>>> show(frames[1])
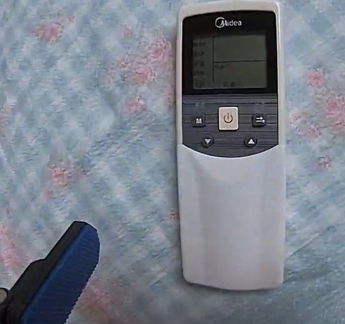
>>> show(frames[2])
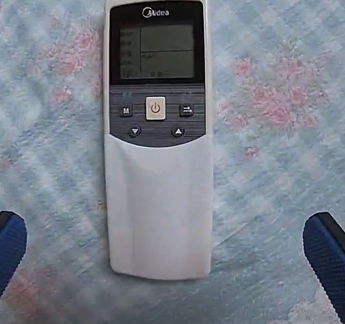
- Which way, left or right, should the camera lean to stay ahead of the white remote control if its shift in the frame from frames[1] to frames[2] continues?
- left
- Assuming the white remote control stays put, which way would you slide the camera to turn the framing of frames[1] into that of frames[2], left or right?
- right
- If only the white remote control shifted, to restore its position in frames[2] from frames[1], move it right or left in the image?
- left
